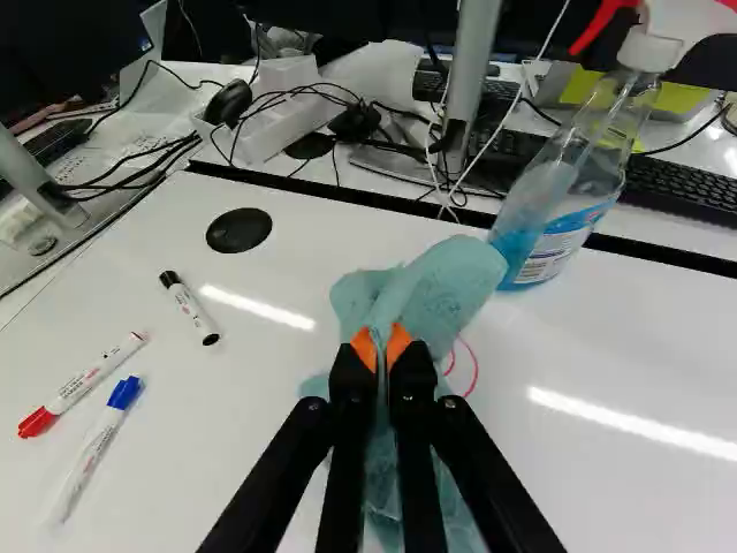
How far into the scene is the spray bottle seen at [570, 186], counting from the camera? 214 millimetres
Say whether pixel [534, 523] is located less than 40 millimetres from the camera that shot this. no
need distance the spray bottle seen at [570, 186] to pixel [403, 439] 225 millimetres
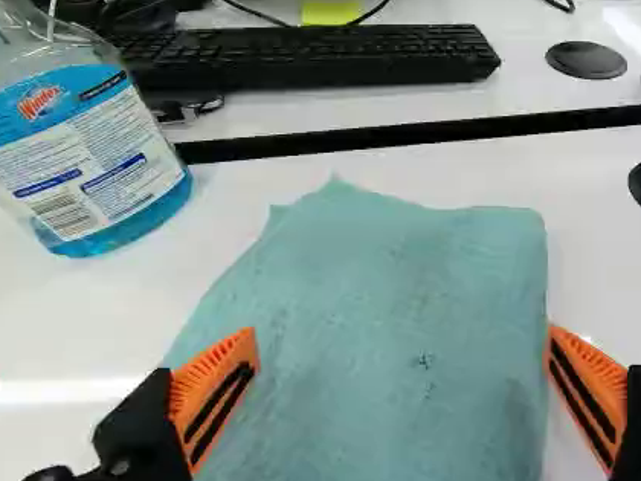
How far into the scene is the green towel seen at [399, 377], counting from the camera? 179 millimetres
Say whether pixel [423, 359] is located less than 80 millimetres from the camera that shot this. no
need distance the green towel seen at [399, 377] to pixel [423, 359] 16 millimetres
